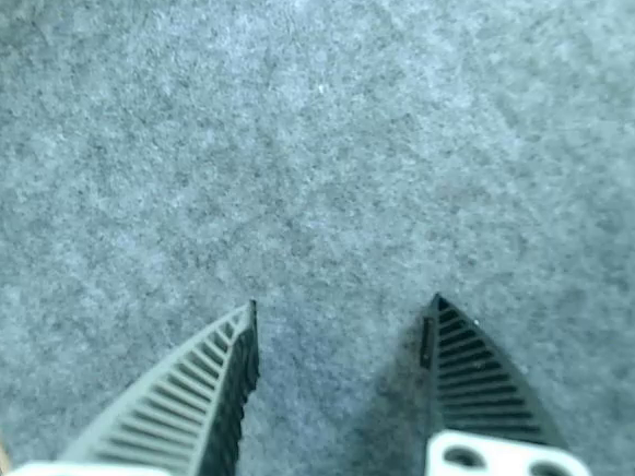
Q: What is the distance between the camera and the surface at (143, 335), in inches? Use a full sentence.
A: The range from the camera to the surface at (143, 335) is 6.1 in.
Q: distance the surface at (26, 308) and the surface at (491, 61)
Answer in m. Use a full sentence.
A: Going straight from the surface at (26, 308) to the surface at (491, 61) covers 0.163 m.
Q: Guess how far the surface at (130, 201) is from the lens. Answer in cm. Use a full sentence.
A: The camera sees the surface at (130, 201) at a depth of 15.5 cm.
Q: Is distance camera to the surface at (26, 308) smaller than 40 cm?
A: Yes.
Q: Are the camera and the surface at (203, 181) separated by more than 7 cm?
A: Yes.
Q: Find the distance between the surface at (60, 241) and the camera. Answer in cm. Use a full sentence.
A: The surface at (60, 241) appears at a camera distance of 15.9 cm.
